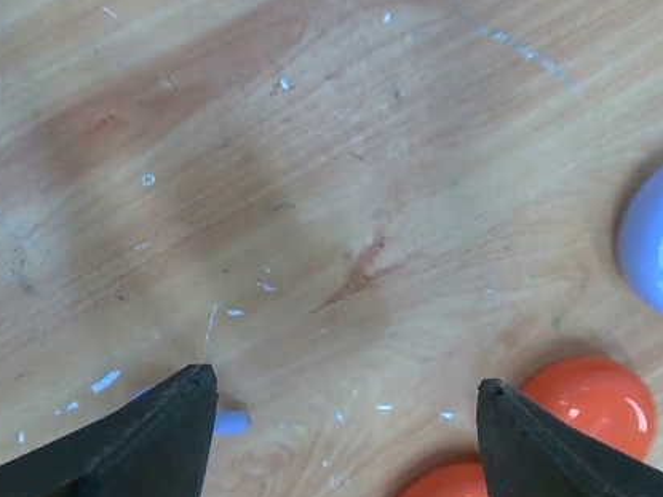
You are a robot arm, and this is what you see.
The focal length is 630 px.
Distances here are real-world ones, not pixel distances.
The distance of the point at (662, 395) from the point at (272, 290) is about 14 cm.
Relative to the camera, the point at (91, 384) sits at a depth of 16 cm.
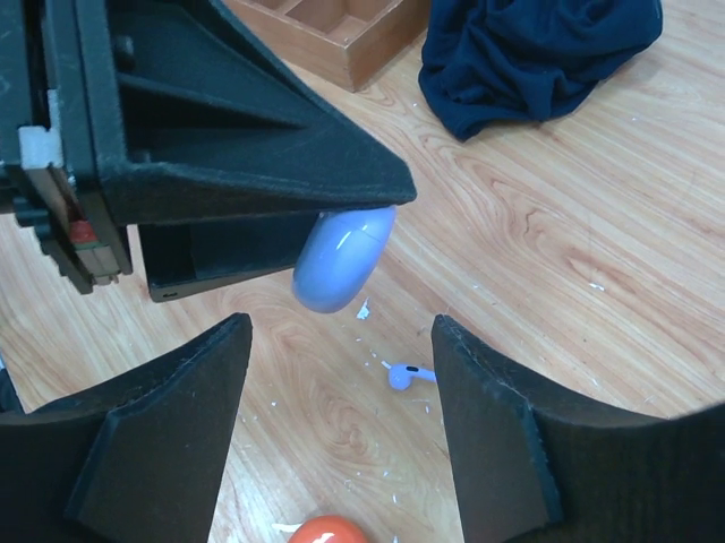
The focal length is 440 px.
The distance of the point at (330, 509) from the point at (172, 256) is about 18 cm.
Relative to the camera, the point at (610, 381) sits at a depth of 27 cm.
